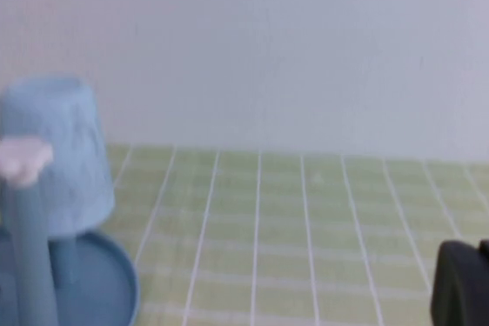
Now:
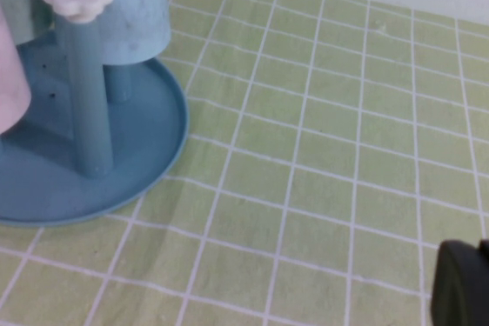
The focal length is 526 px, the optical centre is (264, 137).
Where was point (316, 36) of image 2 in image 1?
[258, 192]
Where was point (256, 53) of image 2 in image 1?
[202, 215]
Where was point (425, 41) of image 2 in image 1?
[359, 183]
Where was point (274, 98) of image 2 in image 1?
[225, 252]
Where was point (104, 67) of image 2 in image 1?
[50, 242]
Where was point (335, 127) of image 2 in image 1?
[289, 270]
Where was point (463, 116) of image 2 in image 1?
[409, 243]
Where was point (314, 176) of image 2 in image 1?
[276, 322]
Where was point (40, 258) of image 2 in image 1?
out of view
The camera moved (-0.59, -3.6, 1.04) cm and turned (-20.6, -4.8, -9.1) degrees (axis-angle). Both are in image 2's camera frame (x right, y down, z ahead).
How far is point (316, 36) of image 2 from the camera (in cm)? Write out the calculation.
Same point in image 1: (258, 192)
Lens distortion: small
Corrected for the turn = (258, 192) rotated by (20.6, 4.8, 9.1) degrees = (309, 2)
Disparity in y = 2 - 36 = -34 px
Pixels from centre = 2 - 137 = -135 px
Depth = (focal length * move down - pixels from centre * move ahead) / disparity = (526 * (-3.6) - (-135) * 1.04) / (-34) = (-1893.6 - (-140.4)) / (-34) = -1753.2 / (-34) = 51.6 cm
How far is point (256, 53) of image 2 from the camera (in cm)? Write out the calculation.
Same point in image 1: (202, 215)
Lens distortion: small
Corrected for the turn = (202, 215) rotated by (20.6, 4.8, 9.1) degrees = (250, 17)
Disparity in y = 17 - 53 = -36 px
Pixels from centre = 17 - 137 = -120 px
Depth = (focal length * move down - pixels from centre * move ahead) / disparity = (526 * (-3.6) - (-120) * 1.04) / (-36) = (-1893.6 - (-124.8)) / (-36) = -1768.8 / (-36) = 49.1 cm
